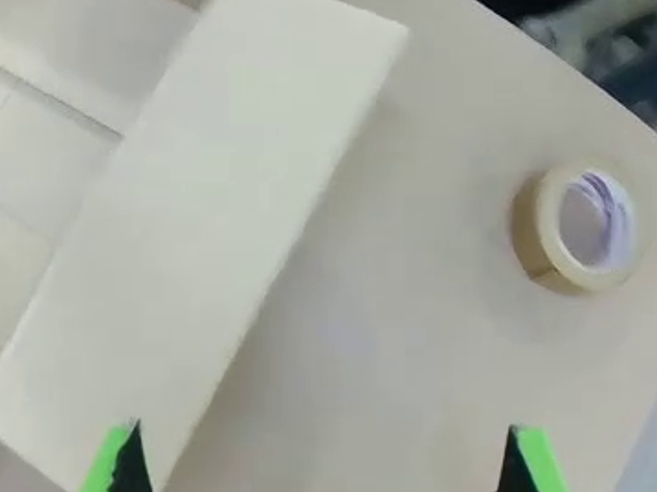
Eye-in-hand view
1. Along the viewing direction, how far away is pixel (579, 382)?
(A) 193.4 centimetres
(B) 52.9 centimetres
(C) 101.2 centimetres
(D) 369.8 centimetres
B
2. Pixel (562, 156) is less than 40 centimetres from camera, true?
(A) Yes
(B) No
B
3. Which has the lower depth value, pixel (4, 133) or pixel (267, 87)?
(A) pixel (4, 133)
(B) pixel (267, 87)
B
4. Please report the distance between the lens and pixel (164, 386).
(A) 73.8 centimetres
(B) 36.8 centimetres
B
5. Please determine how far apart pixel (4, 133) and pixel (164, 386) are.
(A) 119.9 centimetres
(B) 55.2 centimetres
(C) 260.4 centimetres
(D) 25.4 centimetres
D
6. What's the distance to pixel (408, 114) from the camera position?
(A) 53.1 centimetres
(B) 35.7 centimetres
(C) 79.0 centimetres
A
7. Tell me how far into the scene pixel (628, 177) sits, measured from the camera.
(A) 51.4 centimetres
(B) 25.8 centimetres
A
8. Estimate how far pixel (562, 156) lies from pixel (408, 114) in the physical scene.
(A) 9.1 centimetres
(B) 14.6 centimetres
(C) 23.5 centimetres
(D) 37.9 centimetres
B
